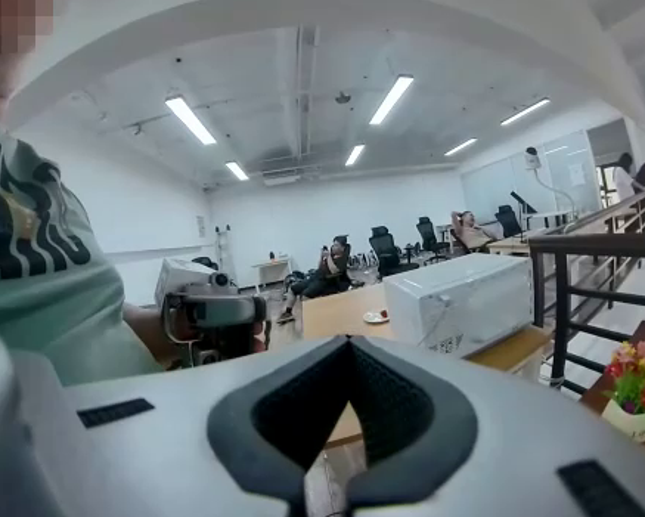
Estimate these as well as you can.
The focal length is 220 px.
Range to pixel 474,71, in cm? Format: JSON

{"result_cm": 261.4}

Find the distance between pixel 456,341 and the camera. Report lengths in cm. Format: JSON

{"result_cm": 57.5}

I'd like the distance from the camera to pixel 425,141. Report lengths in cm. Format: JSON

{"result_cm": 563.6}

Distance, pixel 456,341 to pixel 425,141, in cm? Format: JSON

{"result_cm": 684.4}

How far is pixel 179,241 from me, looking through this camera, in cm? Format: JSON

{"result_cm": 437.3}

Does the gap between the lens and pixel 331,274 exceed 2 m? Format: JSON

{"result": true}

